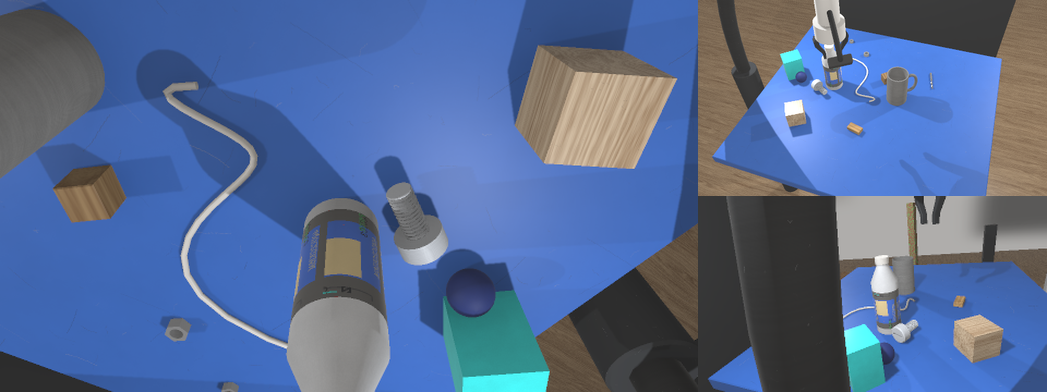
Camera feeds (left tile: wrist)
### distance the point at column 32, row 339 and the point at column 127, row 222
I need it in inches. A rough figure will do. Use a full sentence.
The actual distance between the point at column 32, row 339 and the point at column 127, row 222 is close to 7 in.

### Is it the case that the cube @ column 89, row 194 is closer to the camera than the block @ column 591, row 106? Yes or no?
No.

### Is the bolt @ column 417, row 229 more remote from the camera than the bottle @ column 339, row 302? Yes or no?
Yes.

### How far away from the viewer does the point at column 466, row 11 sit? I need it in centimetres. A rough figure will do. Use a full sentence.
The point at column 466, row 11 appears at a camera distance of 27 cm.

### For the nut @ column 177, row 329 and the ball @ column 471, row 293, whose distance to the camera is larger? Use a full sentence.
Between the ball @ column 471, row 293 and the nut @ column 177, row 329, the one that lies farther from the camera is the nut.

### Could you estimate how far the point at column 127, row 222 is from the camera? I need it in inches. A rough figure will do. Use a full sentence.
From the viewpoint of this photo, the point at column 127, row 222 is 14 in away.

